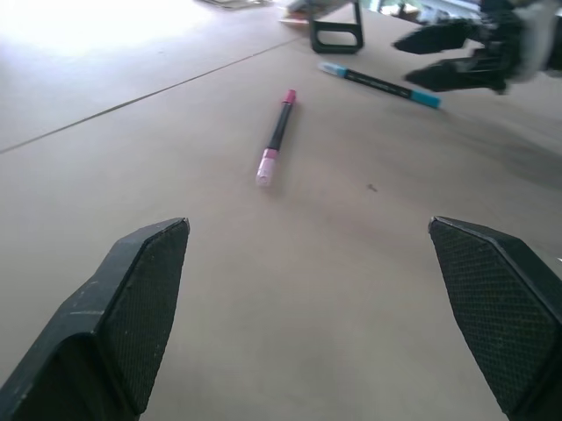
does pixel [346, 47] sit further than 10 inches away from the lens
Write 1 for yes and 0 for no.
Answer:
1
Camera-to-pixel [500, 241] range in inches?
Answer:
2.9 inches
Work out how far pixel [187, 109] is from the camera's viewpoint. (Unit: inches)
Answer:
11.6 inches
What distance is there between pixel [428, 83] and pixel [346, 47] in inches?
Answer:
6.9 inches
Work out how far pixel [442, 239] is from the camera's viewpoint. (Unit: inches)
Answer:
3.7 inches
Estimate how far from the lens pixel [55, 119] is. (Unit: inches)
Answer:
10.0 inches
